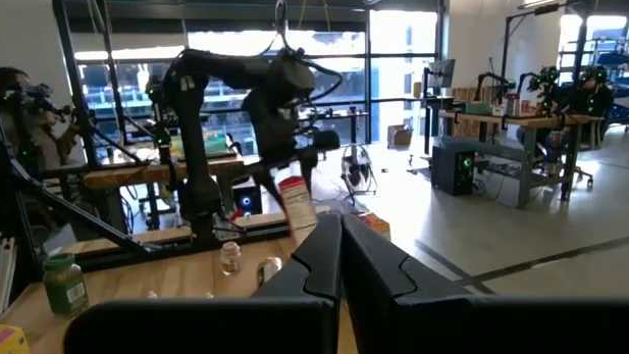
Between the spot at pixel (600, 174) and the spot at pixel (75, 157), the greater distance from the camera belongs to the spot at pixel (600, 174).
Of the two, the spot at pixel (357, 106) and the spot at pixel (194, 21), the farther is the spot at pixel (357, 106).
From the lens, the spot at pixel (432, 81) is about 3.87 m away.
From the camera's viewpoint, the farther of the spot at pixel (404, 104) and the spot at pixel (141, 39) is the spot at pixel (404, 104).
The real-world distance between the spot at pixel (404, 104) and the spot at pixel (141, 39) is approximately 3.44 m.
